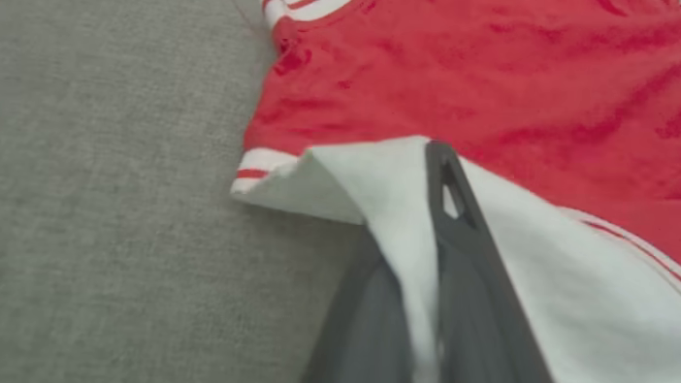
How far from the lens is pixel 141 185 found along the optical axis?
15.9 centimetres

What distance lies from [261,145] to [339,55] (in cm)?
5.9

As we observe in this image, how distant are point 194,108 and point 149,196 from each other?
1.45 inches

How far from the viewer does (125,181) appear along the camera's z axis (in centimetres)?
15.9

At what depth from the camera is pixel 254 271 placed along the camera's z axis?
0.150m

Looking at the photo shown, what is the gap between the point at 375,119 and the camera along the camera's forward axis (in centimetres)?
17.3

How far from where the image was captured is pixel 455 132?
182mm

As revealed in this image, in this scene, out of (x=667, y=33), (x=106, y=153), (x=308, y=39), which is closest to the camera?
(x=106, y=153)

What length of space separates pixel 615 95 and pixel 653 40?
0.086 m

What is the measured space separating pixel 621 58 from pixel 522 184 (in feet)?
0.407

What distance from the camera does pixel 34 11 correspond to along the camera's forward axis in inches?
7.54

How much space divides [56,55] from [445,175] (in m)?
0.156

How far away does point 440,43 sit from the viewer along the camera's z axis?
21.0cm

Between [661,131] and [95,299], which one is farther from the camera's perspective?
[661,131]

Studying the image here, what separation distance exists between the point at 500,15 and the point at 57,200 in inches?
8.07

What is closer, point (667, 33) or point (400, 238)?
point (400, 238)

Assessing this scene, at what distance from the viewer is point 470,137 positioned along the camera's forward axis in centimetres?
18.0

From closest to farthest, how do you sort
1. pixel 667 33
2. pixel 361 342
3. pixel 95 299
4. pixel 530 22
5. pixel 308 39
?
pixel 361 342, pixel 95 299, pixel 308 39, pixel 530 22, pixel 667 33

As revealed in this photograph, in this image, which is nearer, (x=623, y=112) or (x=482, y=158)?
(x=482, y=158)

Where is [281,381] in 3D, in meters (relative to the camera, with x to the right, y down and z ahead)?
(-0.015, 0.050, 0.137)

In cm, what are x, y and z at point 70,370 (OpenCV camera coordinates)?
(-6.4, 4.3, 13.3)

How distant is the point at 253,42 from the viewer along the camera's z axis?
0.201 metres

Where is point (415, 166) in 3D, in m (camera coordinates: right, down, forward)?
(0.014, -0.005, 0.090)
